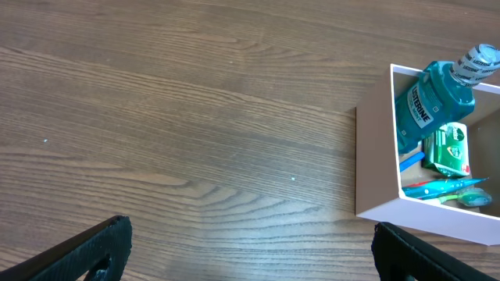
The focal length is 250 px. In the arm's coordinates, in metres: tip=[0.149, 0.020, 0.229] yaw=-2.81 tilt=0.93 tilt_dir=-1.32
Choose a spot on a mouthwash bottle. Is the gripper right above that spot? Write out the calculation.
Mouthwash bottle: pixel (436, 102)
Spot straight below the gripper: (229, 257)
Error right in the picture ~ 0.224 m
Error up in the picture ~ 0.156 m
Picture right, in the arm's axes = (cos(yaw), sin(yaw)) = (cos(-2.81), sin(-2.81)) = (-0.946, -0.326)
Picture up, in the arm's axes = (-sin(yaw), cos(yaw)) = (0.326, -0.946)
Move = error right * picture right + error up * picture up = 0.224 * (-0.946, -0.326) + 0.156 * (0.326, -0.946) = (-0.161, -0.221) m
Target = tip + move = (0.149, 0.020) + (-0.161, -0.221) = (-0.012, -0.201) m
Length of the move = sqrt((-0.161)**2 + (-0.221)**2) = 0.273 m
Lined up (within 0.02 m)? 0.273 >= 0.02, so no
